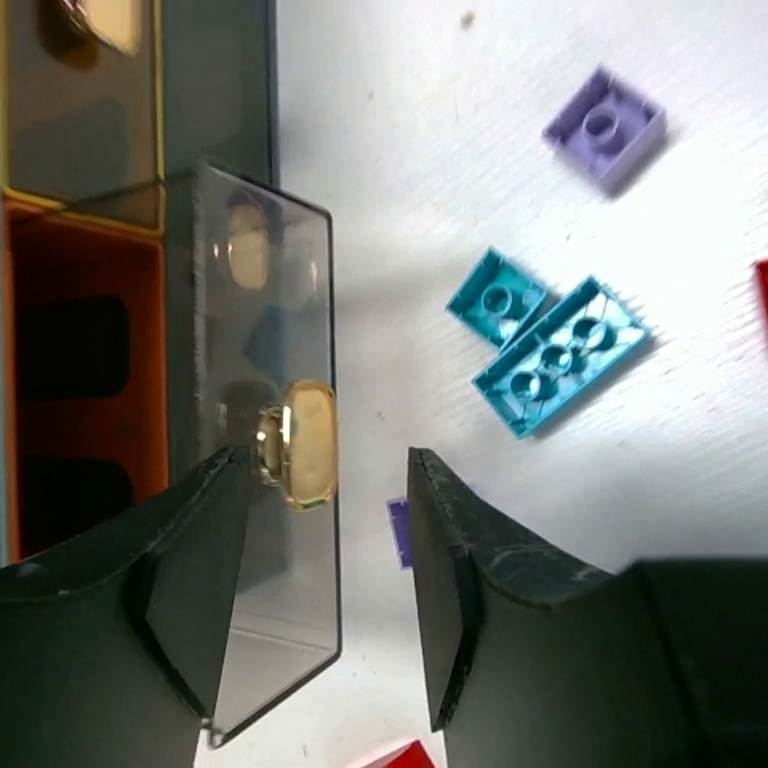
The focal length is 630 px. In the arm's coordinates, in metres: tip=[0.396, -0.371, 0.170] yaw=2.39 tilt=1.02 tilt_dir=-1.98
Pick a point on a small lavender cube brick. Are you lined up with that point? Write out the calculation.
Small lavender cube brick: pixel (610, 128)
Going straight down, the gripper lands at: (499, 443)
Error right in the image: about 0.051 m
Error up in the image: about 0.124 m
Image right, in the arm's axes = (cos(yaw), sin(yaw)) = (cos(2.39), sin(2.39)) = (-0.731, 0.683)
Image up, in the arm's axes = (-sin(yaw), cos(yaw)) = (-0.683, -0.731)
Move = error right * image right + error up * image up = 0.051 * (-0.731, 0.683) + 0.124 * (-0.683, -0.731) = (-0.122, -0.056) m
Goal = tip + move = (0.396, -0.371) + (-0.122, -0.056) = (0.274, -0.427) m
Distance to move = sqrt((-0.122)^2 + (-0.056)^2) = 0.134 m
Lined up (within 0.02 m)? 0.134 >= 0.02, so no
